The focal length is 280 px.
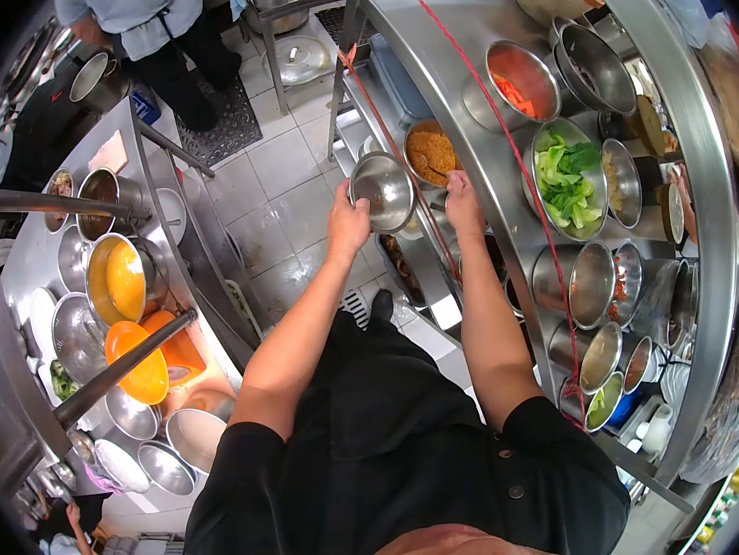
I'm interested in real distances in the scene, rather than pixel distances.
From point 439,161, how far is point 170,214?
861 millimetres

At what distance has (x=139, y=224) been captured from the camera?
47.4cm

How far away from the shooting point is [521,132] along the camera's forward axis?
0.32 m

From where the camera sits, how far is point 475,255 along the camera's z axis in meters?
0.46

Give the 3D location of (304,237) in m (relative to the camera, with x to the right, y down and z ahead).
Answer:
(-0.342, -0.209, 1.450)

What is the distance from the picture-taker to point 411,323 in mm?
1627

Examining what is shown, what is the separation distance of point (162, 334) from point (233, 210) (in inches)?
44.88

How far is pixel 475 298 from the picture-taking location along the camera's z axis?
1.422ft

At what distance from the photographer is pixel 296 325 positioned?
1.287 ft

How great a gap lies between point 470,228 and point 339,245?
0.727 feet

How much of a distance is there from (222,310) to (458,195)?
74.8cm

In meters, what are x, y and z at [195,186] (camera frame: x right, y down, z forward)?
(-0.768, -0.398, 1.032)

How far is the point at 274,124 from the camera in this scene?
1340mm

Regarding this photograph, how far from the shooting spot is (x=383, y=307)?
154.5 centimetres

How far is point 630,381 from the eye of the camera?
386 mm

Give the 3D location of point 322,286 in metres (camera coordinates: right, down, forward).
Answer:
(-0.070, 0.013, 0.422)
